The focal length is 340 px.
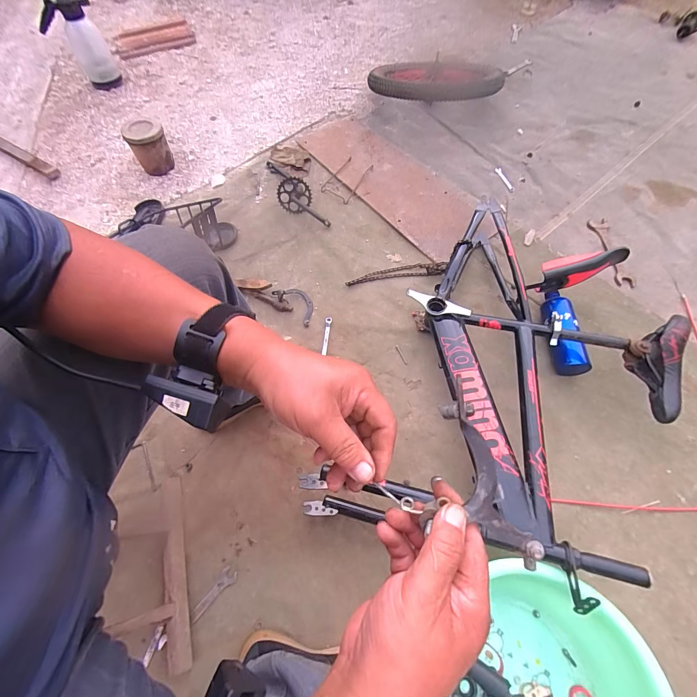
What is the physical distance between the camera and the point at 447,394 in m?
0.81

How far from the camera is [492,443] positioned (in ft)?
2.16

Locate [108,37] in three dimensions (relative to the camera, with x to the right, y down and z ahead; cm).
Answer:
(-118.9, -154.4, 162.5)

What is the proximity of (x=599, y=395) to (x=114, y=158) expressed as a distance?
5.562ft

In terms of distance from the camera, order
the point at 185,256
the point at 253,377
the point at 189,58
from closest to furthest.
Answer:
the point at 253,377, the point at 185,256, the point at 189,58

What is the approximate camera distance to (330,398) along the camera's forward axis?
10.20 inches

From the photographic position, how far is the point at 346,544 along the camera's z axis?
26.70 inches

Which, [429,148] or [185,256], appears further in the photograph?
[429,148]

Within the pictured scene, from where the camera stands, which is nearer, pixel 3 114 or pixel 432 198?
pixel 432 198

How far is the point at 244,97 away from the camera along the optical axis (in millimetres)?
1416

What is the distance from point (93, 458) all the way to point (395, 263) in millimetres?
826

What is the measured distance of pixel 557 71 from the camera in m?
1.26

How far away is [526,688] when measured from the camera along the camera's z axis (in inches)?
23.41

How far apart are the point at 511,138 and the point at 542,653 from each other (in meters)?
1.39

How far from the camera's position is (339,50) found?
1444 mm

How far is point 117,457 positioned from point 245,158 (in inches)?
46.27

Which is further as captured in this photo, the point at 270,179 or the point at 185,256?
the point at 270,179

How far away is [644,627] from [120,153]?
6.280 ft

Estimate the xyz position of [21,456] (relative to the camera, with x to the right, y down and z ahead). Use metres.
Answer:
(-0.230, 0.076, 0.236)

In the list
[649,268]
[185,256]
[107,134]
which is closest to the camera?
[185,256]

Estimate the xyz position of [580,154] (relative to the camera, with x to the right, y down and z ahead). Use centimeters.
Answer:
(77.2, -64.5, 114.0)

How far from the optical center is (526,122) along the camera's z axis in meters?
1.19

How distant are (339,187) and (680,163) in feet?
3.59
